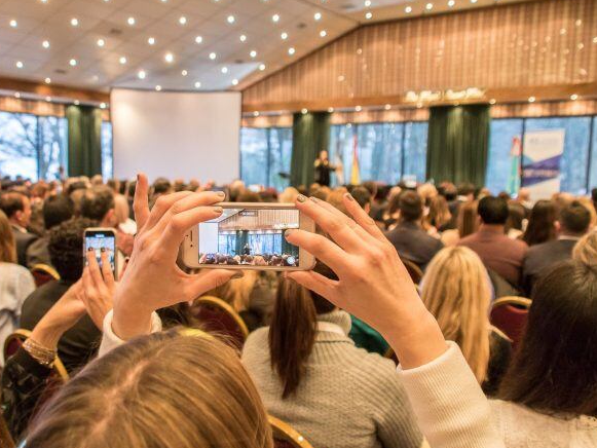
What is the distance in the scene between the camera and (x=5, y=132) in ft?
51.1

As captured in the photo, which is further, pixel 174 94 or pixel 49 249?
pixel 174 94

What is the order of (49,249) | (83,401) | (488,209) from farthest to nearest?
(488,209)
(49,249)
(83,401)

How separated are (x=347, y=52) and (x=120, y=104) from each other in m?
6.67

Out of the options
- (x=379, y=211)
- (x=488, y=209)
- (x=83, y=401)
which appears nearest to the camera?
(x=83, y=401)

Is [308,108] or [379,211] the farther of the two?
[308,108]

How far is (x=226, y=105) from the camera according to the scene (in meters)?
16.0

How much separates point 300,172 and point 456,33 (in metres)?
5.80

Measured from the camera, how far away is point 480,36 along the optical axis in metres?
14.1

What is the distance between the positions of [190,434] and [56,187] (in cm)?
1039

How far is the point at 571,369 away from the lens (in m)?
1.28

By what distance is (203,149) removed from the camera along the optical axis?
16.0m

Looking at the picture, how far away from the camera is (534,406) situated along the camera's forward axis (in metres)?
1.30

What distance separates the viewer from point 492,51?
45.8ft

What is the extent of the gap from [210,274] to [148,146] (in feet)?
51.2

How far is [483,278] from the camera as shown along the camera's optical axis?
7.25 feet

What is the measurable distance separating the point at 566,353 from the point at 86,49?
13857 mm

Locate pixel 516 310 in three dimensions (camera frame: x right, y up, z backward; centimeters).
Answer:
(114, -46, -296)

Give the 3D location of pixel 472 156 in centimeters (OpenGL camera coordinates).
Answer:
(447, 174, -1454)

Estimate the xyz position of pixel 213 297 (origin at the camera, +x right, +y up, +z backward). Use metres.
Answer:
(-0.47, -0.41, -3.00)

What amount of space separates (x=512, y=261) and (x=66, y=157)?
51.2 ft

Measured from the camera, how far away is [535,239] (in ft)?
15.5

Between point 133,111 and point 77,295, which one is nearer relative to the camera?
point 77,295
